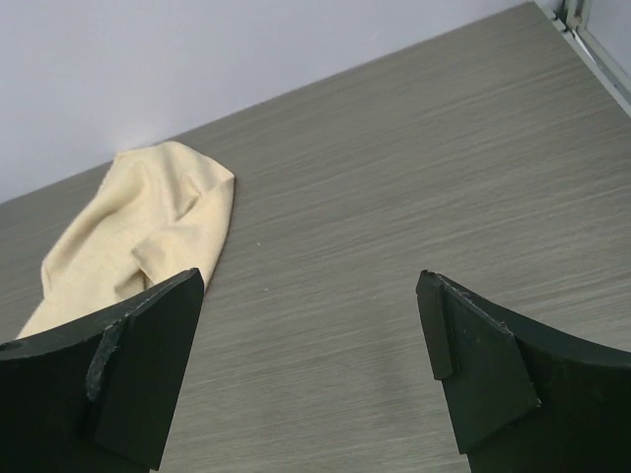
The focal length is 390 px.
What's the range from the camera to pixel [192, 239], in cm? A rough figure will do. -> 50
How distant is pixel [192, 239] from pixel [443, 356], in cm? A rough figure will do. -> 43
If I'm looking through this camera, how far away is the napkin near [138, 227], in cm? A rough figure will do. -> 56
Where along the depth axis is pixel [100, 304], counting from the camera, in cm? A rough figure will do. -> 51
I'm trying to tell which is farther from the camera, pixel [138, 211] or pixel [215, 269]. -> pixel [138, 211]
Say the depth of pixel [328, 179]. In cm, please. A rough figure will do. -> 49
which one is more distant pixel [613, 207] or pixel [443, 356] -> pixel [613, 207]
